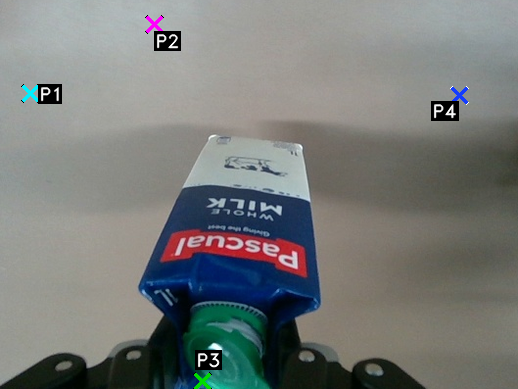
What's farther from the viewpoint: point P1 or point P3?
point P1
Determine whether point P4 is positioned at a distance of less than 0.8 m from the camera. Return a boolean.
True
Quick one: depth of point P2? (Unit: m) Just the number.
0.37
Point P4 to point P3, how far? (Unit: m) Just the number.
0.38
